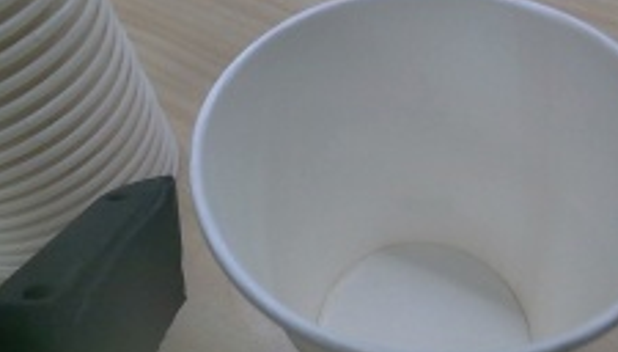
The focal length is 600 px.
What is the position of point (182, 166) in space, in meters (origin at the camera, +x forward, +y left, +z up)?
(0.199, 0.041, 0.003)

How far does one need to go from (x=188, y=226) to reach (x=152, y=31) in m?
0.100

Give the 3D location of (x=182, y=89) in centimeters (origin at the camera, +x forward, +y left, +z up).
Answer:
(22.2, 4.6, 3.2)

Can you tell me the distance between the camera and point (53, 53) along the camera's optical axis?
0.445ft

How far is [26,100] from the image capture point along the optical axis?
135 millimetres

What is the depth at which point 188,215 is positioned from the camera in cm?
18.7

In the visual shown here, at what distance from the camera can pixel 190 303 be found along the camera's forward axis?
0.167m

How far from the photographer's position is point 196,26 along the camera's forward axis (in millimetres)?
245

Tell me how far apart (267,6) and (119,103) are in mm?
105

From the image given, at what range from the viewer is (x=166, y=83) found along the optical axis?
22.5cm

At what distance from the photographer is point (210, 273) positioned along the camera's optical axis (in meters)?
0.172

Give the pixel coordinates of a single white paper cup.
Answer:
[440, 202]

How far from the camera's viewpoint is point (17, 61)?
0.130 meters
